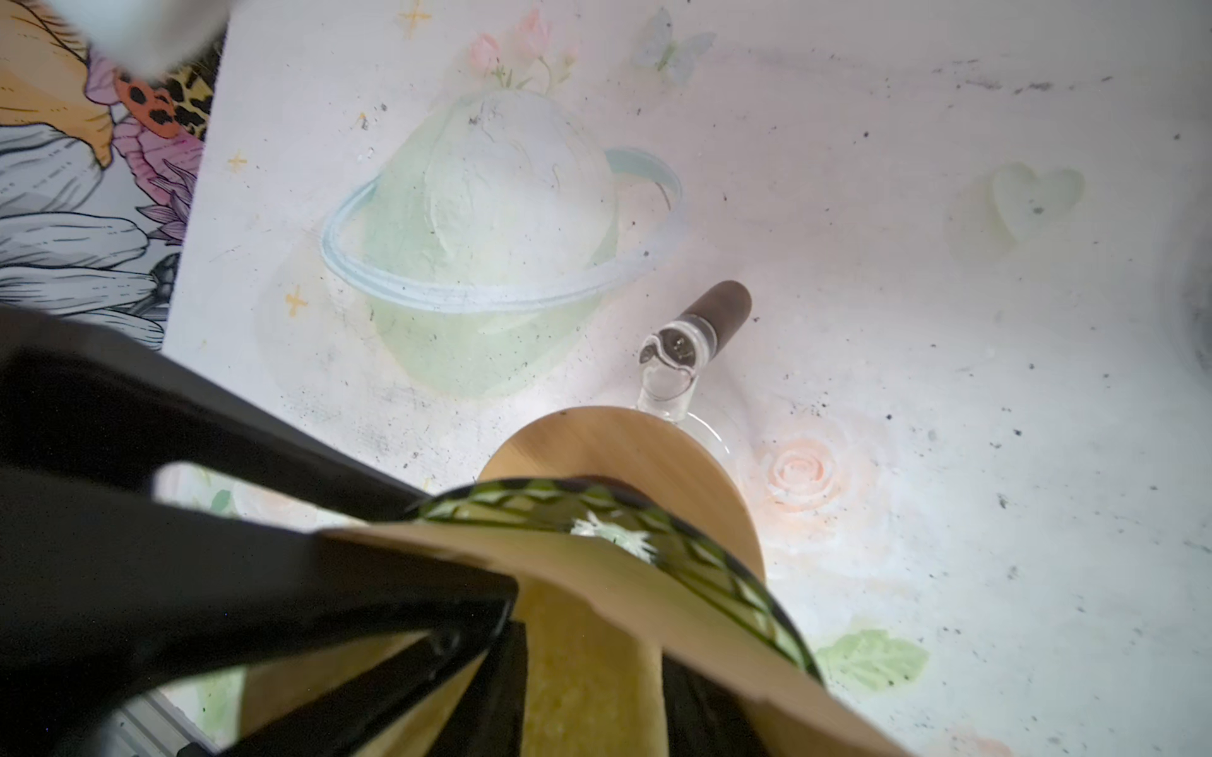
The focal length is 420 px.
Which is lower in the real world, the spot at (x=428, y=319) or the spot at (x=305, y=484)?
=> The spot at (x=428, y=319).
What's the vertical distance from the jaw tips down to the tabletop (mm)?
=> Approximately 159 mm.
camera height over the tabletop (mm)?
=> Approximately 249 mm.
